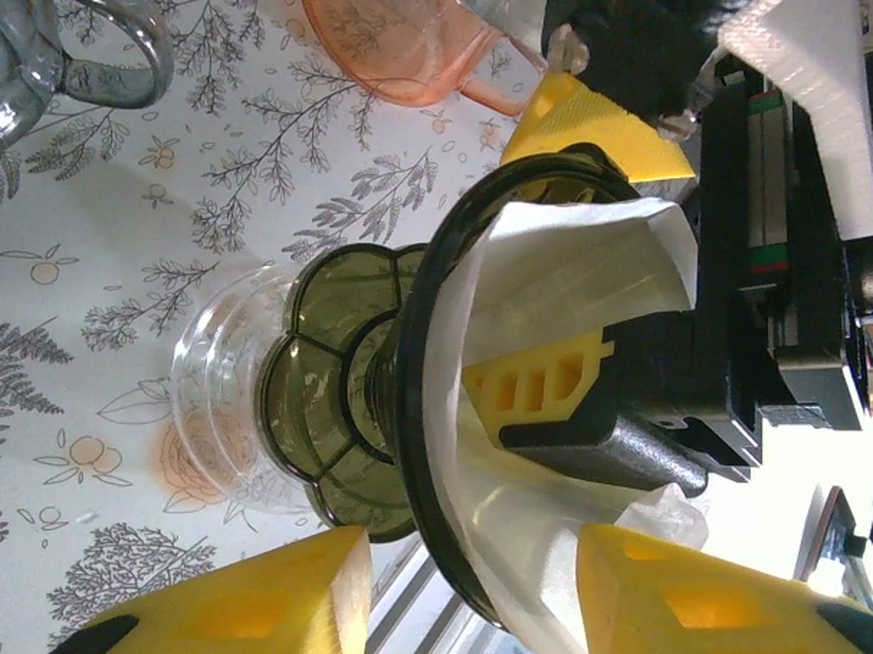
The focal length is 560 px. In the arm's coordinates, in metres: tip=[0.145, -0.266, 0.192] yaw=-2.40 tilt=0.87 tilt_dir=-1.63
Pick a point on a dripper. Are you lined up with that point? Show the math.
Dripper: pixel (414, 433)
Going straight down, the gripper lands at: (475, 550)
Error right in the image: about -0.011 m
Error up in the image: about 0.019 m
Image right, in the arm's axes = (cos(yaw), sin(yaw)) = (cos(-2.40), sin(-2.40)) = (-0.737, -0.675)
Image up, in the arm's axes = (-sin(yaw), cos(yaw)) = (0.675, -0.737)
Move = error right * image right + error up * image up = -0.011 * (-0.737, -0.675) + 0.019 * (0.675, -0.737) = (0.021, -0.007) m
New position = tip + move = (0.145, -0.266) + (0.021, -0.007) = (0.166, -0.273) m
Distance to move = sqrt(0.021^2 + (-0.007)^2) = 0.022 m
Lined up (within 0.02 m)? 0.022 >= 0.02, so no
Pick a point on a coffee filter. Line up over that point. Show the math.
Coffee filter: pixel (576, 275)
Going straight down, the gripper lands at: (475, 550)
Error right in the image: about 0.035 m
Error up in the image: about 0.052 m
Image right, in the arm's axes = (cos(yaw), sin(yaw)) = (cos(-2.40), sin(-2.40)) = (-0.737, -0.675)
Image up, in the arm's axes = (-sin(yaw), cos(yaw)) = (0.675, -0.737)
Move = error right * image right + error up * image up = 0.035 * (-0.737, -0.675) + 0.052 * (0.675, -0.737) = (0.009, -0.062) m
New position = tip + move = (0.145, -0.266) + (0.009, -0.062) = (0.154, -0.328) m
Distance to move = sqrt(0.009^2 + (-0.062)^2) = 0.063 m
Already lined up (within 0.02 m)? 0.063 >= 0.02, so no
